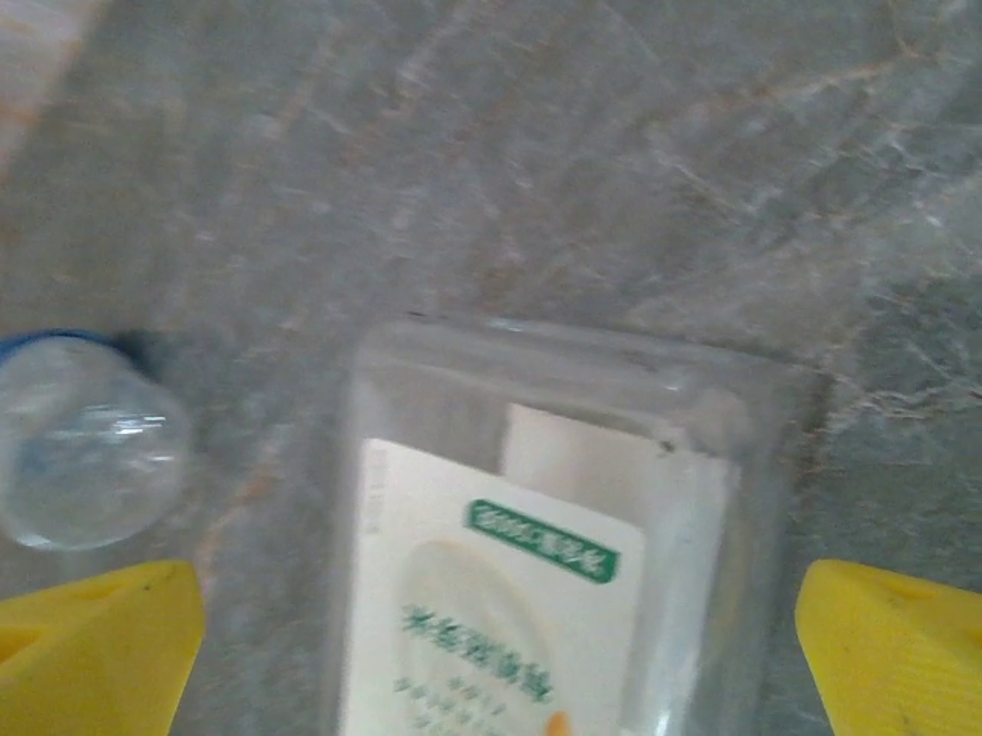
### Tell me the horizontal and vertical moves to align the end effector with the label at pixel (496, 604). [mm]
left: 1, down: 12

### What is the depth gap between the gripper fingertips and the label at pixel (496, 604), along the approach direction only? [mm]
7

